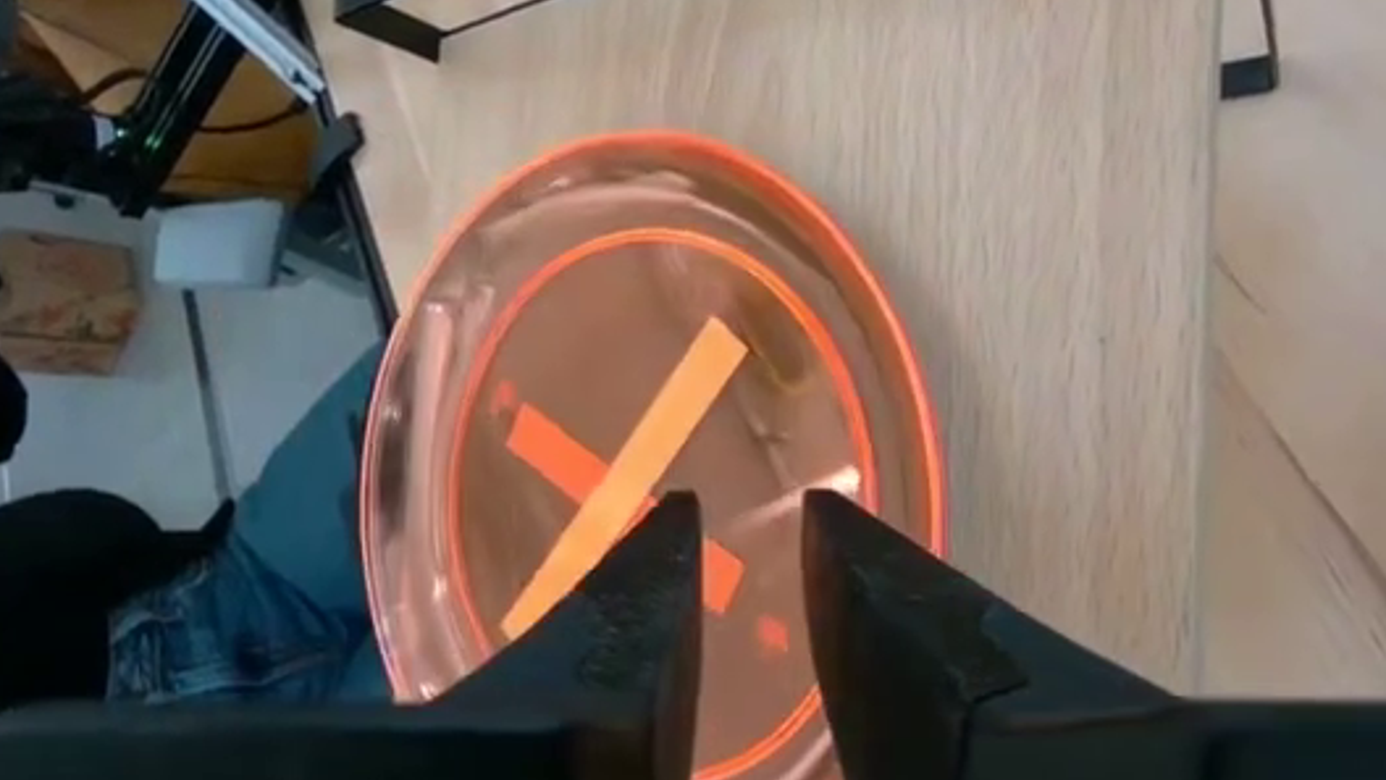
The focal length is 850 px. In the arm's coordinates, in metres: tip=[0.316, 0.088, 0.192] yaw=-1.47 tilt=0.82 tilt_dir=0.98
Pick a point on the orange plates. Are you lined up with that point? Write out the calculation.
Orange plates: at (631, 424)
Where the gripper would land if lowered straight down: (932, 512)
Offset right in the image ≈ -0.068 m
Offset up in the image ≈ 0.018 m
Image right, in the arm's axes = (cos(yaw), sin(yaw)) = (cos(-1.47), sin(-1.47)) = (0.101, -0.995)
Image up, in the arm's axes = (-sin(yaw), cos(yaw)) = (0.995, 0.101)
Move = offset right × image right + offset up × image up = -0.068 × (0.101, -0.995) + 0.018 × (0.995, 0.101) = (0.011, 0.069) m
New position = tip + move = (0.316, 0.088) + (0.011, 0.069) = (0.327, 0.157) m
Length of the move = √(0.011² + 0.069²) = 0.070 m
Lined up (within 0.02 m)? 0.070 ≥ 0.02, so no
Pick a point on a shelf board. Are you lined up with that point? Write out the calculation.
Shelf board: at (1053, 211)
Where the gripper would land if lowered straight down: (932, 512)
Offset right in the image ≈ 0.023 m
Offset up in the image ≈ 0.050 m
Image right, in the arm's axes = (cos(yaw), sin(yaw)) = (cos(-1.47), sin(-1.47)) = (0.101, -0.995)
Image up, in the arm's axes = (-sin(yaw), cos(yaw)) = (0.995, 0.101)
Move = offset right × image right + offset up × image up = 0.023 × (0.101, -0.995) + 0.050 × (0.995, 0.101) = (0.052, -0.018) m
New position = tip + move = (0.316, 0.088) + (0.052, -0.018) = (0.368, 0.070) m
Length of the move = √(0.052² + (-0.018)²) = 0.055 m
Lined up (within 0.02 m)? 0.055 ≥ 0.02, so no
